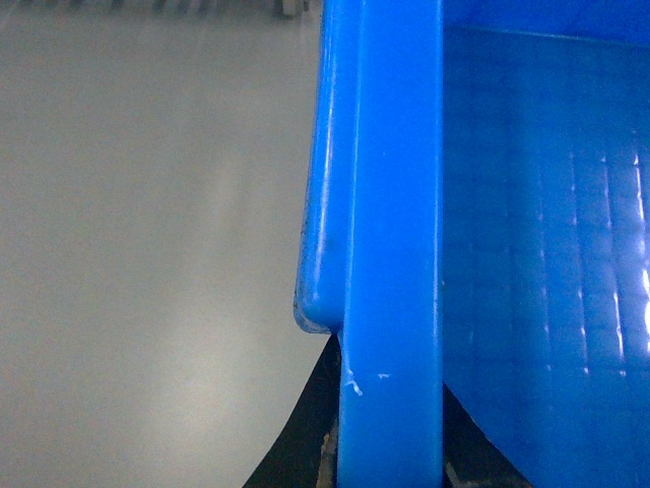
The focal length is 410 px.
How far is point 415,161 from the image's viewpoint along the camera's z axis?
69 mm

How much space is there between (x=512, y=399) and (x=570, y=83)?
0.649 feet

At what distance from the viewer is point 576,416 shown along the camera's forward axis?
21.2 cm

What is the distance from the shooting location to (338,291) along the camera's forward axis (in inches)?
2.65

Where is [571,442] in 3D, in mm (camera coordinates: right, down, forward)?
(120, 96, 208)

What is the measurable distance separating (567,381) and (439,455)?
0.633ft

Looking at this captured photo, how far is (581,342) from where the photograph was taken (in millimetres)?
220

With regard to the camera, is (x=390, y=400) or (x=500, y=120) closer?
(x=390, y=400)

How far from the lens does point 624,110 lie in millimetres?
262

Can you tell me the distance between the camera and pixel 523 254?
227 mm

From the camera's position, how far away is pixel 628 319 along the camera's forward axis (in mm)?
235

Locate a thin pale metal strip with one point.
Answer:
(289, 6)

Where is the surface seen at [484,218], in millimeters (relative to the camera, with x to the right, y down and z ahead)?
(86, -20, 236)

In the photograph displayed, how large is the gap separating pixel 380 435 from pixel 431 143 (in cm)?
4.8

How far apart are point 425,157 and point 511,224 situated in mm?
184

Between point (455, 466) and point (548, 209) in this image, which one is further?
point (548, 209)

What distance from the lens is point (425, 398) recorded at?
6.2 cm
